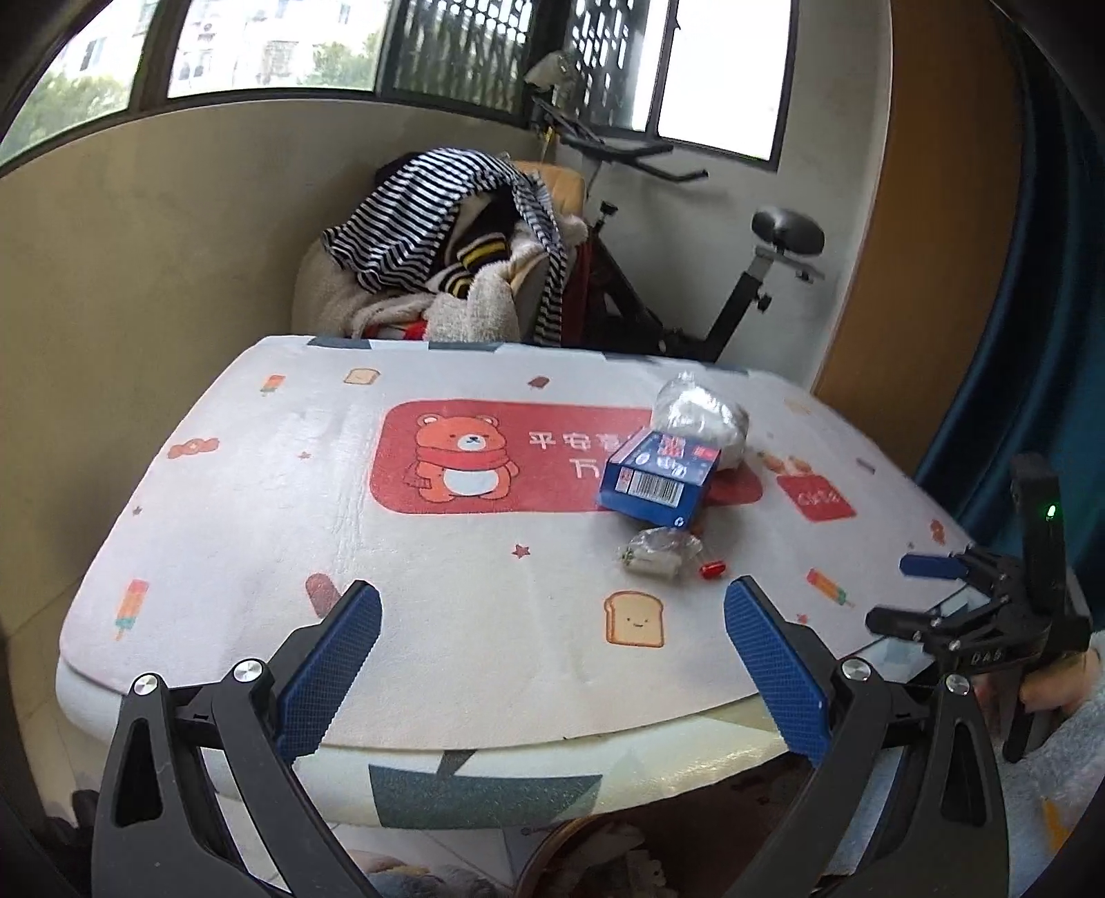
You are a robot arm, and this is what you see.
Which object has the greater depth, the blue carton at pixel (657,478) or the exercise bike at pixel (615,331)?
exercise bike
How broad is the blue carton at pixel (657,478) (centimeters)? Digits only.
8.0
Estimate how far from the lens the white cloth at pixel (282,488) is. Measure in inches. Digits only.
12.0
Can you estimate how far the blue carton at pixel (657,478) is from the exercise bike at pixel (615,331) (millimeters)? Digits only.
950
